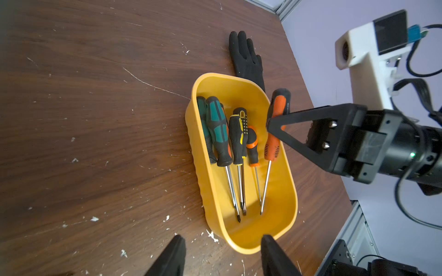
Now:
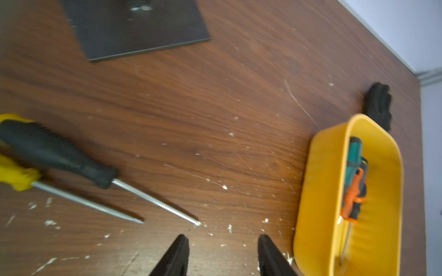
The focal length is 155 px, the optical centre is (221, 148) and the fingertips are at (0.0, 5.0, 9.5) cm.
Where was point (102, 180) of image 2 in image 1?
out of view
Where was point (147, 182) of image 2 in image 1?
out of view
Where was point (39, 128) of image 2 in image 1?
out of view
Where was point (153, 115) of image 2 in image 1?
out of view
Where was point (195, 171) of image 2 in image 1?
[38, 228]
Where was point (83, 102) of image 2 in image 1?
out of view
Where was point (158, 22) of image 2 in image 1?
out of view
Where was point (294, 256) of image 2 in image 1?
[211, 230]
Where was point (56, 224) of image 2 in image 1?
out of view
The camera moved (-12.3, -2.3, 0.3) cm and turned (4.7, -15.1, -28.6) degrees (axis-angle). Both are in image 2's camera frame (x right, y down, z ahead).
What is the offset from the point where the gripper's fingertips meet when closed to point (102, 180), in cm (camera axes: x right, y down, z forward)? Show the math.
Match in image 1: out of view, so can't triangulate
Depth ≈ 13.8 cm
Right of the camera ≈ -10.6 cm
Down from the camera ≈ 2.6 cm
From the fingertips = (right, down, depth) − fingertips = (-10.6, 2.6, 13.8) − (0.0, 5.0, 9.5) = (-10.6, -2.4, 4.3) cm
Would the fingertips close on that exact spot? no
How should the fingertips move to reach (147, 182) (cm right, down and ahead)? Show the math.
Match in image 1: out of view, so can't triangulate
Depth ≈ 16.8 cm
Right of the camera ≈ -8.0 cm
Down from the camera ≈ 3.4 cm
From the fingertips = (right, down, depth) − fingertips = (-8.0, 3.4, 16.8) − (0.0, 5.0, 9.5) = (-8.0, -1.6, 7.3) cm
Would the fingertips close on that exact spot? no
